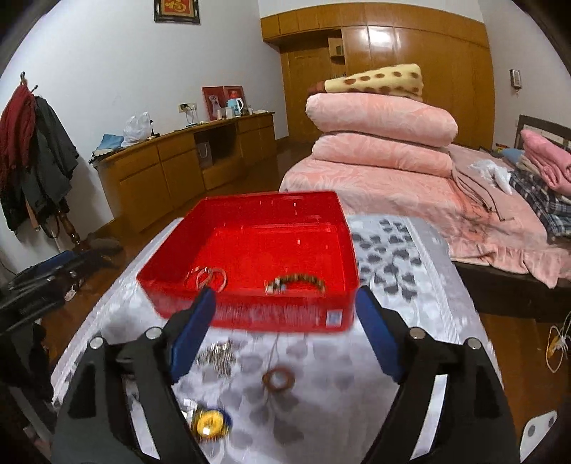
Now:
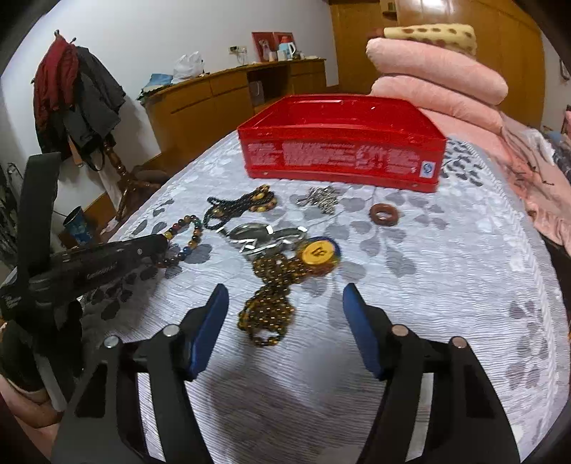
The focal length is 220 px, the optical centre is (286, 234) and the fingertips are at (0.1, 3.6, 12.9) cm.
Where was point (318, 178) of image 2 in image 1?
[220, 325]
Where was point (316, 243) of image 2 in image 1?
[208, 415]
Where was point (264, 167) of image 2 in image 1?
[169, 313]
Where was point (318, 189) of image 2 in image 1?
[216, 345]
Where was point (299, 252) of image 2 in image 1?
[195, 422]
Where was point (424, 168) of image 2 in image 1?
[329, 317]
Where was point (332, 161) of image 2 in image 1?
[227, 316]
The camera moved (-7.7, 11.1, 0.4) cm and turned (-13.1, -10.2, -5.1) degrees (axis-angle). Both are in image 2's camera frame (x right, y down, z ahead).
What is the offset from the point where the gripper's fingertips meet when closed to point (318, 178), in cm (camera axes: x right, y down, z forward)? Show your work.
Same point in image 1: (220, 325)
Lens distortion: too large to triangulate
Depth ≈ 24.9 cm
Right of the camera ≈ 3.7 cm
Down from the camera ≈ -6.5 cm
From the fingertips = (right, down, depth) − fingertips = (3.7, -6.5, 24.9) − (0.1, 3.6, 12.9) = (3.6, -10.1, 12.0) cm
Between the fingers? no
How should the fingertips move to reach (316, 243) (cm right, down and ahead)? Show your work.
Same point in image 1: (208, 415)
Lens distortion: too large to triangulate
Depth ≈ 17.4 cm
Right of the camera = (x − centre x) × depth / focal length = (316 − 286) × 17.4 / 220 = 2.4 cm
Down from the camera = (y − centre y) × depth / focal length = (243 − 234) × 17.4 / 220 = 0.7 cm
From the fingertips = (right, down, depth) − fingertips = (2.4, 0.7, 17.4) − (0.1, 3.6, 12.9) = (2.3, -2.9, 4.5) cm
Between the fingers? no
